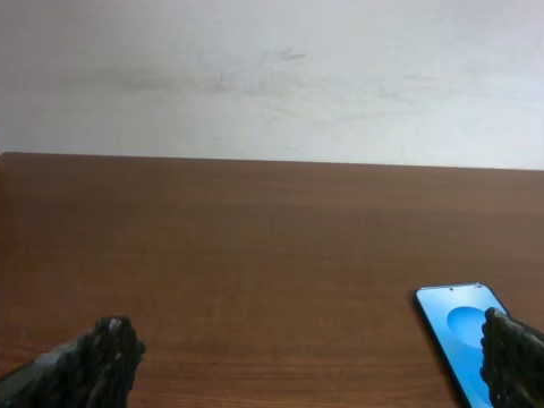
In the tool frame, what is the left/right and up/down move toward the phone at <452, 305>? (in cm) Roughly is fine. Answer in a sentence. To line the gripper up with the phone at <452, 305> in its own frame, it should move 13 centimeters to the right and 16 centimeters down.
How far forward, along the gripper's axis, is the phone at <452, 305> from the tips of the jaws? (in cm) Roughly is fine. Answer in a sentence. Depth-wise, along the approach, the phone at <452, 305> lies in front of the fingers by 19 centimeters.
